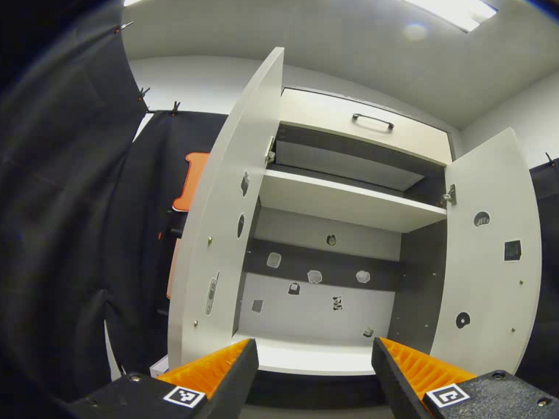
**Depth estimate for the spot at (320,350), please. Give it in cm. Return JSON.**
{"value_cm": 53.4}

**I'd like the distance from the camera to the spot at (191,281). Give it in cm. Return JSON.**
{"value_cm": 18.6}

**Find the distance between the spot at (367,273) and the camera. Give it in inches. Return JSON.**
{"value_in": 28.6}

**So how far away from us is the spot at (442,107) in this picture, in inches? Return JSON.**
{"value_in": 68.2}

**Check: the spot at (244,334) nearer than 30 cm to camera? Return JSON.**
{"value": false}

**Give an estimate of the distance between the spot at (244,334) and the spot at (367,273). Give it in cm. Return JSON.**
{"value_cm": 47.1}

